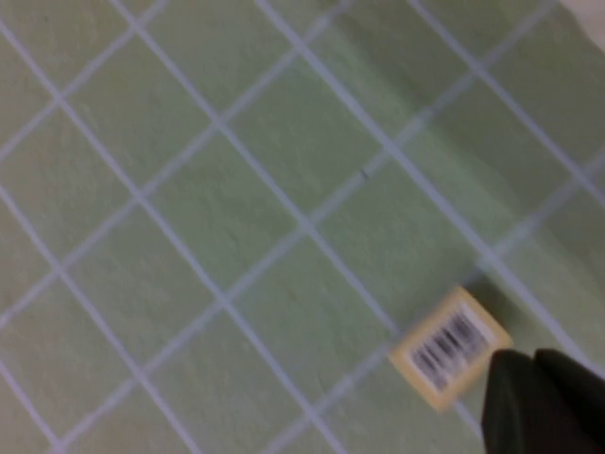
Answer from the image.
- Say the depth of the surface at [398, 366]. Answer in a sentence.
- I'd estimate 20.8 cm.
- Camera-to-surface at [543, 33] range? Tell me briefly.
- Roughly 21.2 cm from the viewpoint.
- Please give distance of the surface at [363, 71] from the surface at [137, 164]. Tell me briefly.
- Roughly 9.6 cm.
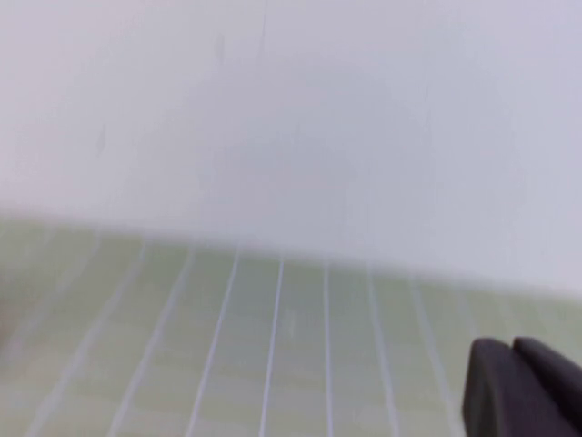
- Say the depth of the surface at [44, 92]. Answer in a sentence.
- I'd estimate 54.8 cm.
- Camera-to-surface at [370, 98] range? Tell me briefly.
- Roughly 54.7 cm from the viewpoint.
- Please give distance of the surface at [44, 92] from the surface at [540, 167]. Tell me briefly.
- Roughly 51.1 cm.
